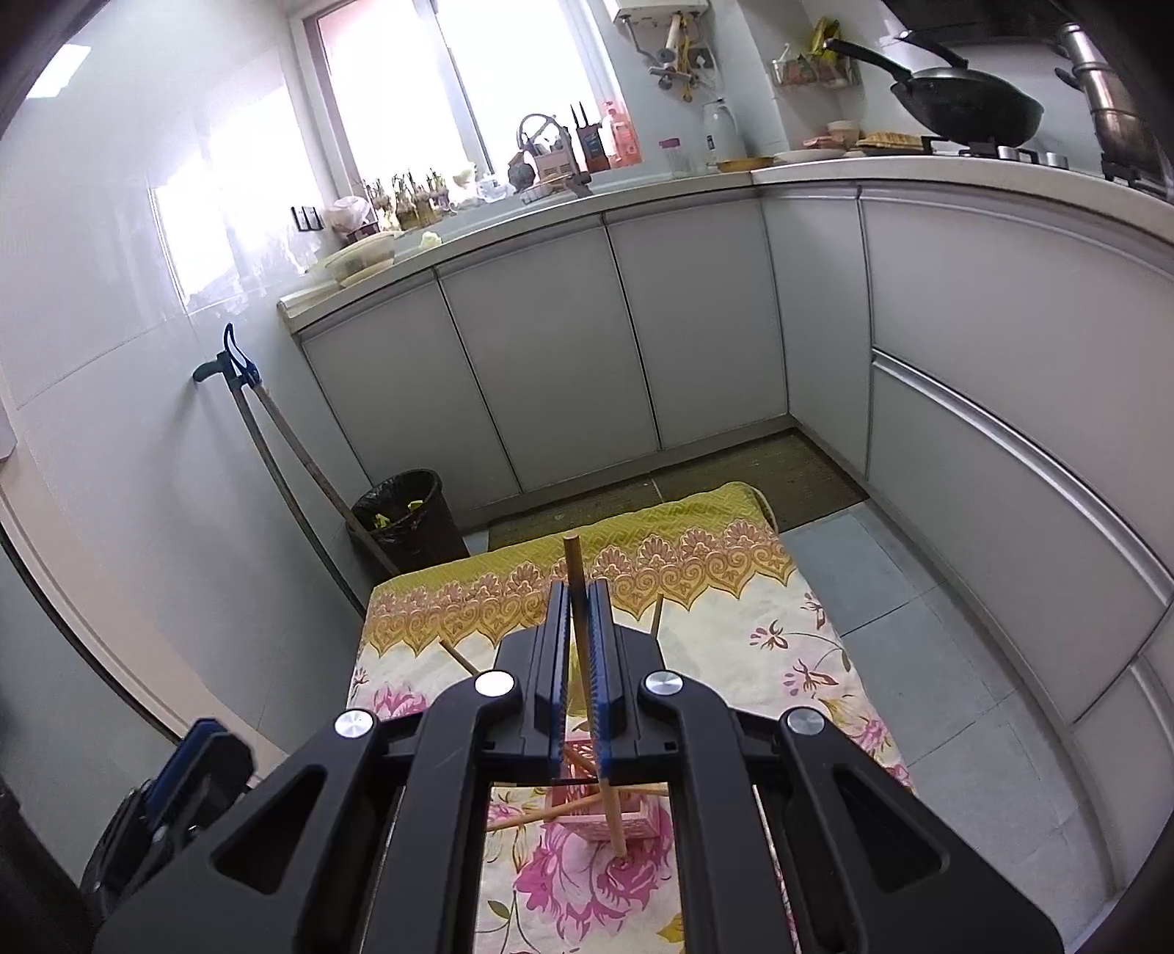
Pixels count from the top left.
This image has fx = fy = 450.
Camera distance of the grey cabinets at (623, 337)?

It's roughly 105.3 cm from the lens.

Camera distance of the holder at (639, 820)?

It's roughly 26.8 cm from the lens.

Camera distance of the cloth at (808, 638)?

It's roughly 42.1 cm from the lens.

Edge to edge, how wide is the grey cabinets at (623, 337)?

About 39.3 cm, judging by the image.

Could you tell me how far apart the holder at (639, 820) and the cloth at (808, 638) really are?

approx 26.6 cm

